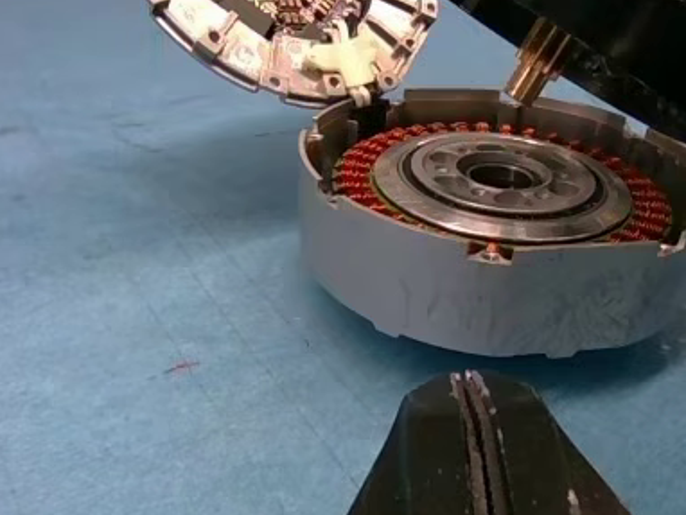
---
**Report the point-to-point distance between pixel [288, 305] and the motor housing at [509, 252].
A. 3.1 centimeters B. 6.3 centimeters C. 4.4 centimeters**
B

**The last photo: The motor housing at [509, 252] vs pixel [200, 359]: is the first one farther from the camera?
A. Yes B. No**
B

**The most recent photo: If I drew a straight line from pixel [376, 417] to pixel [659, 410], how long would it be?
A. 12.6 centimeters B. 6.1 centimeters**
B

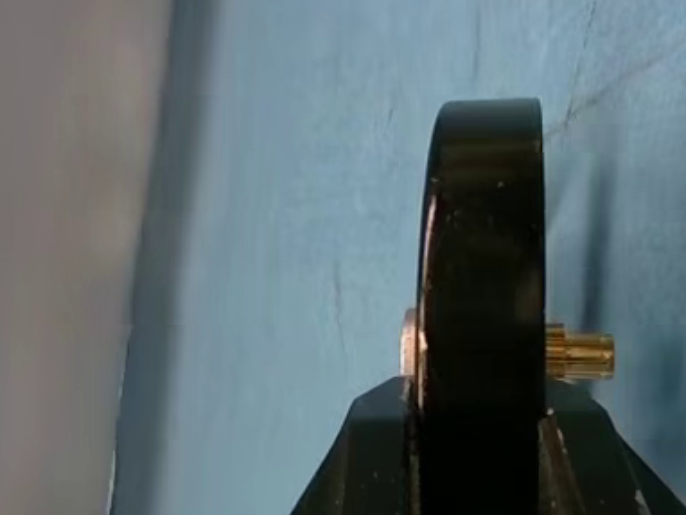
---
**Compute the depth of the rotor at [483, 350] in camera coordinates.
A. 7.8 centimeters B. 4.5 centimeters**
A

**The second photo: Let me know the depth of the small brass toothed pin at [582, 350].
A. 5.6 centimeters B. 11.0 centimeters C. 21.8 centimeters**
B

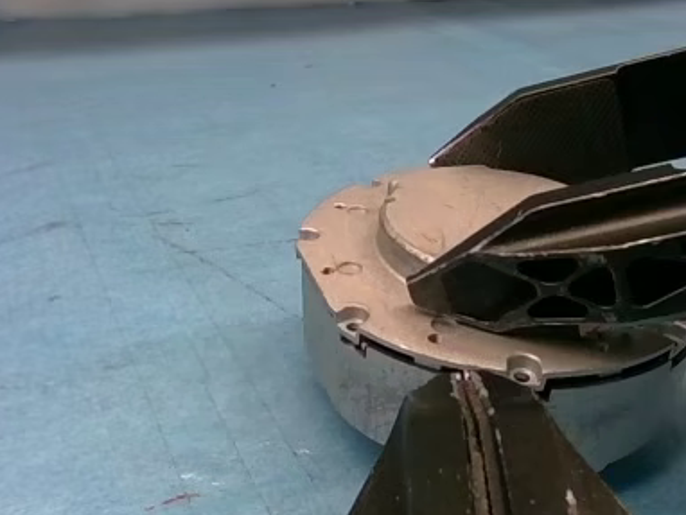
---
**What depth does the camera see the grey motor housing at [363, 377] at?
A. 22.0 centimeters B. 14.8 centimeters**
B

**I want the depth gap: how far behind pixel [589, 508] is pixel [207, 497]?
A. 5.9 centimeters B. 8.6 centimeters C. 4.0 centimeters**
B

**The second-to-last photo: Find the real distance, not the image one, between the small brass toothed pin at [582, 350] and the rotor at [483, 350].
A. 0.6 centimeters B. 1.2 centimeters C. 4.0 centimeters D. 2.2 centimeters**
C

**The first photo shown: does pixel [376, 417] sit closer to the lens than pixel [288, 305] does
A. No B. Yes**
B

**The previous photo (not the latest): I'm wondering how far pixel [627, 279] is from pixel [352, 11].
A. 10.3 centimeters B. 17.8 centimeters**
B

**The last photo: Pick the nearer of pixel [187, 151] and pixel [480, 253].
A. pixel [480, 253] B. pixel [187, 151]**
A

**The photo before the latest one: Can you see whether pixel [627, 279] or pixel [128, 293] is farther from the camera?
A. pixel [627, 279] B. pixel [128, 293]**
B

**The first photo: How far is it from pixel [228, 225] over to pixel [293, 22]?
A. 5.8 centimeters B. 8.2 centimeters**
A

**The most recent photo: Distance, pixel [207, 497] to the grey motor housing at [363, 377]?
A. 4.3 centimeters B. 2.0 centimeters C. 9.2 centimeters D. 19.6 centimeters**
A

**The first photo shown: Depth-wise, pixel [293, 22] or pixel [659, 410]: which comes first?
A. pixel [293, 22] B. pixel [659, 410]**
B

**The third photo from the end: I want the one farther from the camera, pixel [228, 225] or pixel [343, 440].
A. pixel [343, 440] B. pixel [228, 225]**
B

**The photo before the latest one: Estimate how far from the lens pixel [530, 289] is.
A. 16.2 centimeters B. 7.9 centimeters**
B

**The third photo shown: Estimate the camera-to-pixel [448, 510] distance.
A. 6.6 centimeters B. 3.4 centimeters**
A

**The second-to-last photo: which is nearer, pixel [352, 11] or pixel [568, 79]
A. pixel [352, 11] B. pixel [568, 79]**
B

